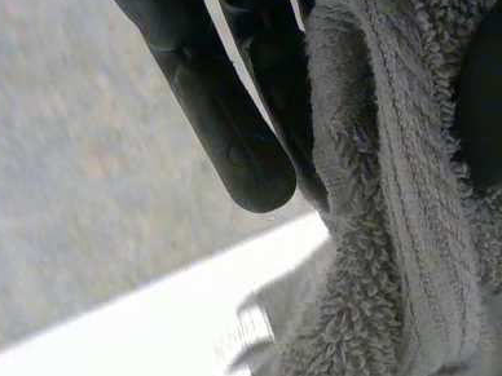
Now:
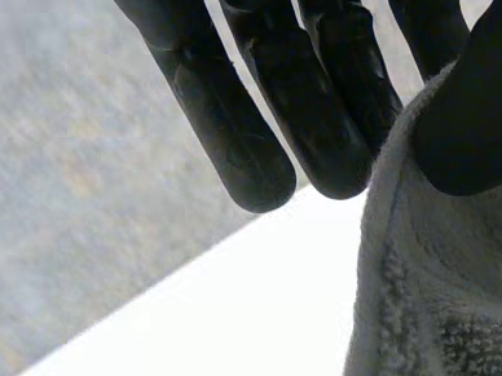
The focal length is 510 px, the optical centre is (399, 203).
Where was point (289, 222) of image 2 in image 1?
[294, 236]
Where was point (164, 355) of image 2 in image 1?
[128, 346]
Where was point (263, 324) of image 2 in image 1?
[231, 323]
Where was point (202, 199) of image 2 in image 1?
[213, 202]
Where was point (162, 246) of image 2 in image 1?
[164, 244]
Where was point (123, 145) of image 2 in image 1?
[143, 135]
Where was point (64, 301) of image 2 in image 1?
[56, 284]
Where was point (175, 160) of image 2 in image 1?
[192, 158]
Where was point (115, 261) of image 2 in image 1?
[115, 252]
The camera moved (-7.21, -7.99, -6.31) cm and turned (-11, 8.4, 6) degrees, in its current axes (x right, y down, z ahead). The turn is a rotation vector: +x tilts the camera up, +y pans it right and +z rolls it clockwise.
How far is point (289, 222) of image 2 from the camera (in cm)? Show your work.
Match in image 1: (294, 236)
Lens distortion: small
Without the rotation = (294, 236) rotated by (11, -8.4, -6) degrees = (211, 152)
Shift in x = 211 − 289 = -78 px
Pixels from centre = 211 − 399 = -188 px
Depth = (focal length × move right − pixels from centre × move ahead) / shift = (510 × (-7.21) − (-188) × (-6.31)) / (-78) = (-3677.1 − 1186.28) / (-78) = -4863.38 / (-78) = 62.4 cm
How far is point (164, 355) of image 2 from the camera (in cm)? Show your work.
Match in image 1: (128, 346)
Lens distortion: small
Without the rotation = (128, 346) rotated by (11, -8.4, -6) degrees = (50, 285)
Shift in x = 50 − 164 = -114 px
Pixels from centre = 50 − 399 = -349 px
Depth = (focal length × move right − pixels from centre × move ahead) / shift = (510 × (-7.21) − (-349) × (-6.31)) / (-114) = (-3677.1 − 2202.19) / (-114) = -5879.29 / (-114) = 51.6 cm
